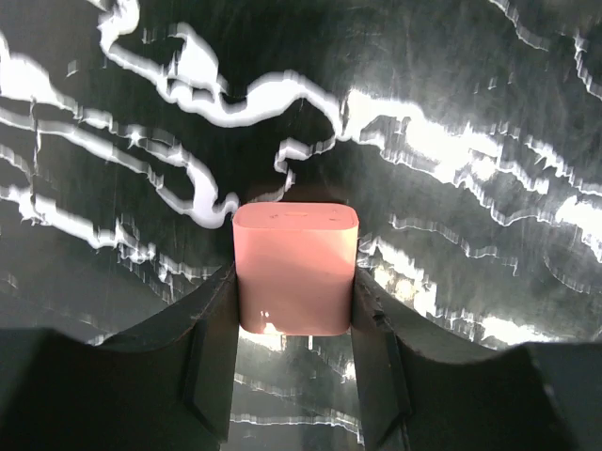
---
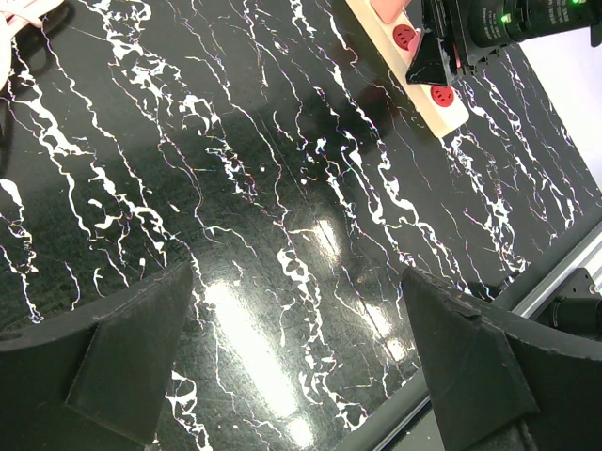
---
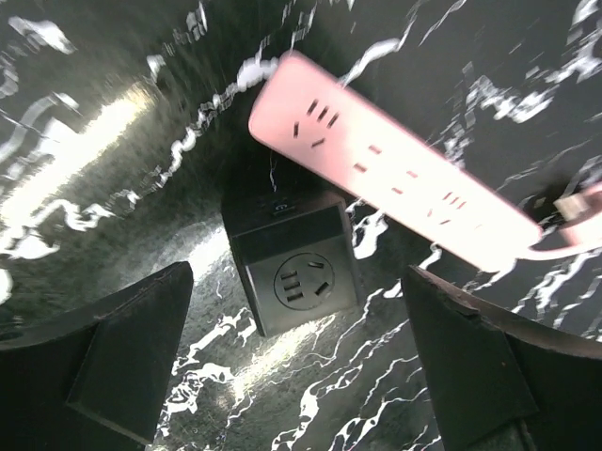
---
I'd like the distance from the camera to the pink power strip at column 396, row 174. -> roughly 8.2 in
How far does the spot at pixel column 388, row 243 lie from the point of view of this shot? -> roughly 10.1 in
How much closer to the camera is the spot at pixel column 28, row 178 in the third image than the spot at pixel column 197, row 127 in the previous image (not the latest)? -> 7.6 in
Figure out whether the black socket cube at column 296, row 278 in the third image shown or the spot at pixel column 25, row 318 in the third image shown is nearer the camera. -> the black socket cube at column 296, row 278 in the third image shown
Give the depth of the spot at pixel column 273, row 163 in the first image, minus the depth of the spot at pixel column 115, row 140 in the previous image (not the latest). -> -8.3 in
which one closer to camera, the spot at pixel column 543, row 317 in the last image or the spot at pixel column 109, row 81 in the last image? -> the spot at pixel column 109, row 81 in the last image
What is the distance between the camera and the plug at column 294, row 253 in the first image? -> roughly 4.8 in
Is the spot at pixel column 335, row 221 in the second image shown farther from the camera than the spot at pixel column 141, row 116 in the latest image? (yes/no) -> yes
